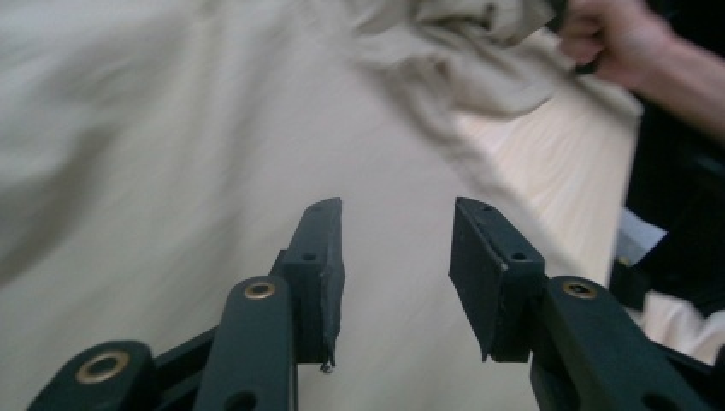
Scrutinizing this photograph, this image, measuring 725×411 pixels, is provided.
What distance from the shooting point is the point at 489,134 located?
295mm

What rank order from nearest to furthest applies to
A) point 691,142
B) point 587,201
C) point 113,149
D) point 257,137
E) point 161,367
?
point 161,367, point 113,149, point 257,137, point 587,201, point 691,142

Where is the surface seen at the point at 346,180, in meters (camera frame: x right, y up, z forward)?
(-0.009, 0.014, 0.209)

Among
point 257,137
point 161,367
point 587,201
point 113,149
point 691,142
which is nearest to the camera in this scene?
point 161,367

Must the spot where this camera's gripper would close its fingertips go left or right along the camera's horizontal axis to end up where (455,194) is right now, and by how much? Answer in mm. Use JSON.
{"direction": "right", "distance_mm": 50}

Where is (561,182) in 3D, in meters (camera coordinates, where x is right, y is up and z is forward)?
(0.161, 0.019, 0.300)

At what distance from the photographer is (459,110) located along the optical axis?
29.6 cm

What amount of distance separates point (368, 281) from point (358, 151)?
0.083 meters

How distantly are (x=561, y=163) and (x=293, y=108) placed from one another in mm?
233

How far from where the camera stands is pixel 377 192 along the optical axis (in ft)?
0.697

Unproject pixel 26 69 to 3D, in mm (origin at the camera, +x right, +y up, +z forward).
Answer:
(-153, 62, 168)

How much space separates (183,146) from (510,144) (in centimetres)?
24.0

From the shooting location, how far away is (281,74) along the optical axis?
23.2 cm

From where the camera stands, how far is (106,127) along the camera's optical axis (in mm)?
167

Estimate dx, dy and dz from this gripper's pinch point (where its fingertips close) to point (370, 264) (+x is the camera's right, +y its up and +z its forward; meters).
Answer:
(-0.006, -0.022, 0.070)

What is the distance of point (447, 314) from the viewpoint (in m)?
0.185

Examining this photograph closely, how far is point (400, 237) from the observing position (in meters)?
0.201

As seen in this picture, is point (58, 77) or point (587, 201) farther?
point (587, 201)

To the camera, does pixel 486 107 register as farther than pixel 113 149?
Yes

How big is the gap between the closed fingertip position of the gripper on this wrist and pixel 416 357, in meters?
0.081

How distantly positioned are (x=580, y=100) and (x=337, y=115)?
31.9cm

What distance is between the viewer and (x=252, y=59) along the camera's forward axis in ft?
0.747

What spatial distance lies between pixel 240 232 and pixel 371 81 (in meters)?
0.155

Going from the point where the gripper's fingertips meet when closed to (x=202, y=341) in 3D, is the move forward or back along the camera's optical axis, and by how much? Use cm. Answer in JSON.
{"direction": "back", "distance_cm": 4.7}

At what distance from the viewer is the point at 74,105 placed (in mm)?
167

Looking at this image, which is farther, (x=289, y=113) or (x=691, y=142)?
(x=691, y=142)

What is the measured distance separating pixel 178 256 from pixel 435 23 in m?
0.334
